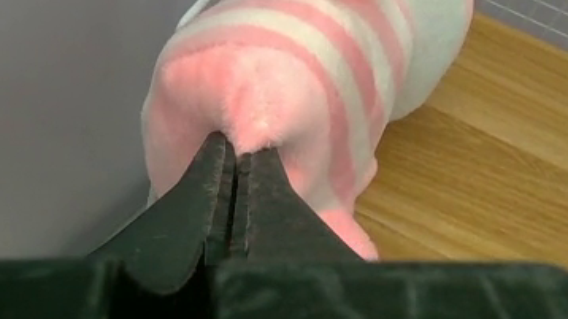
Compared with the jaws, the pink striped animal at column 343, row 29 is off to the right.
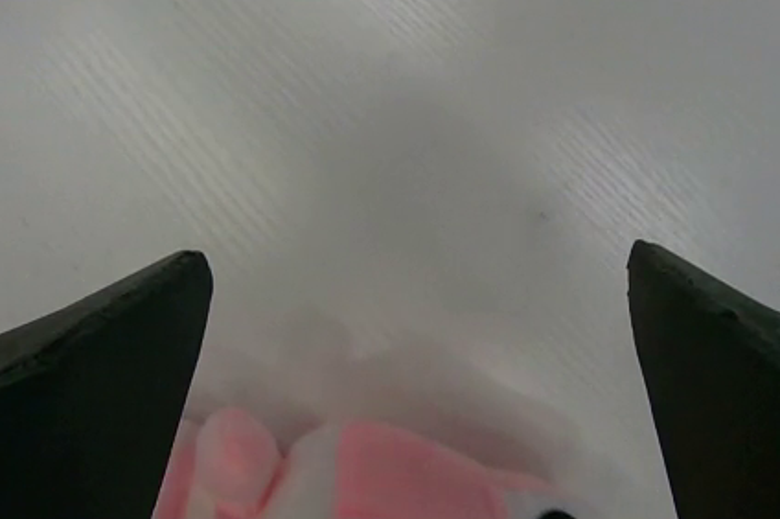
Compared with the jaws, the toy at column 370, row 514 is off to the left.
